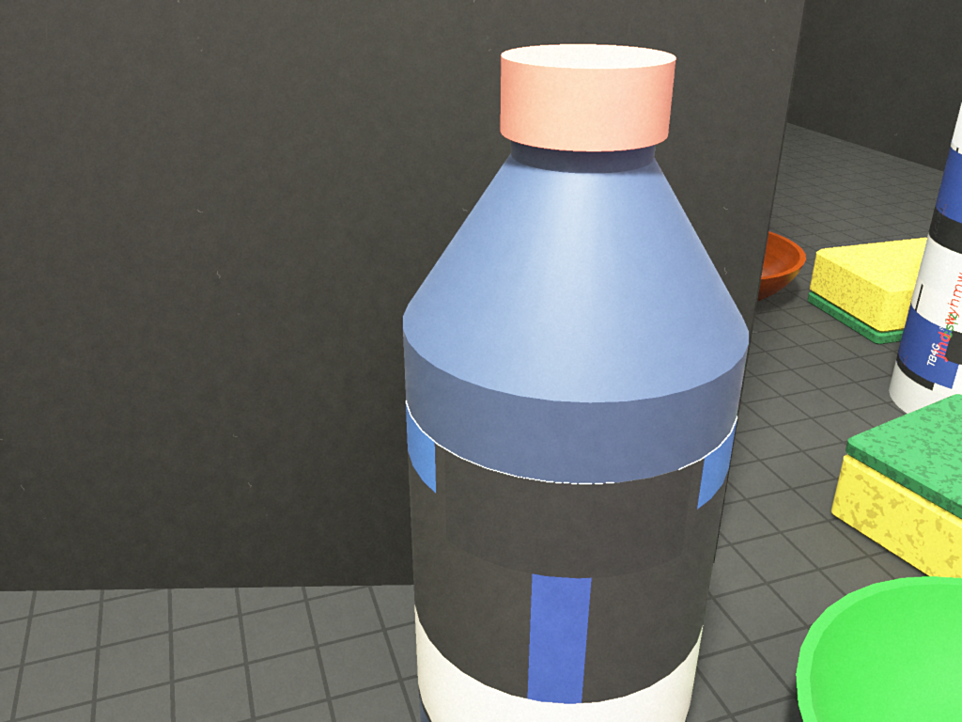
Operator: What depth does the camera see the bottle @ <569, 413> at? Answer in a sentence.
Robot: The z-distance from the camera to the bottle @ <569, 413> is 0.141m.
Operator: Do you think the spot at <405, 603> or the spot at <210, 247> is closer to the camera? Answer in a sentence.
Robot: Of the spot at <405, 603> and the spot at <210, 247>, the shallower in depth is the spot at <210, 247>.
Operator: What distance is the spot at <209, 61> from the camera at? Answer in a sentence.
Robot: The spot at <209, 61> lies at roughly 0.193m from the camera.
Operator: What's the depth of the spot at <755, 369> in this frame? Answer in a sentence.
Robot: Seen from the camera, the spot at <755, 369> lies at a depth of 0.394m.
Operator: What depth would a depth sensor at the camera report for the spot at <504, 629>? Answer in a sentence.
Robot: The z-distance from the camera to the spot at <504, 629> is 0.166m.
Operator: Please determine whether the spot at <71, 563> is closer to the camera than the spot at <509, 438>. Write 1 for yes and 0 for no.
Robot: 0
